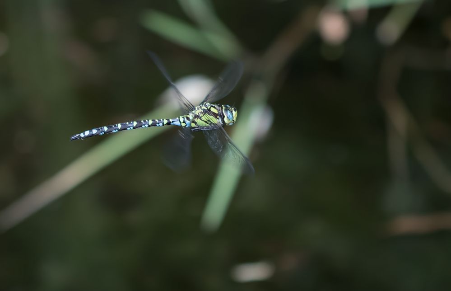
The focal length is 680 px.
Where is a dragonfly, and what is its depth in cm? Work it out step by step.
Location: (193, 121)
Opposite edges: (70, 138), (235, 117)
Size in the image = √((235 - 70)² + (138 - 117)²) = 166 px
Physical size ≈ 7.0 cm
Distance from the camera = focal length · physical size / size in the image = 680 · 7.0 / 166 = 28.7 cm
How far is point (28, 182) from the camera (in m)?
0.392
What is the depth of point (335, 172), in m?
0.382
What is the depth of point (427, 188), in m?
0.377
